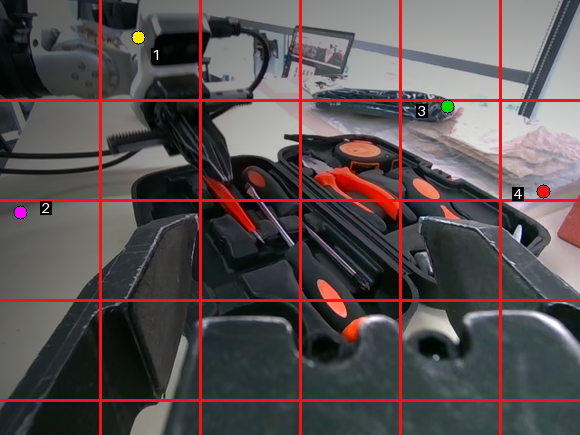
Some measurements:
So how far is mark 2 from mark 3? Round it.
Roughly 22 inches
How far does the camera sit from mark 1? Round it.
Roughly 10 inches
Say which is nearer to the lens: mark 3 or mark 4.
Mark 4
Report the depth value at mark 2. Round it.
Roughly 13 inches
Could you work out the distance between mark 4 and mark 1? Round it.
Roughly 17 inches
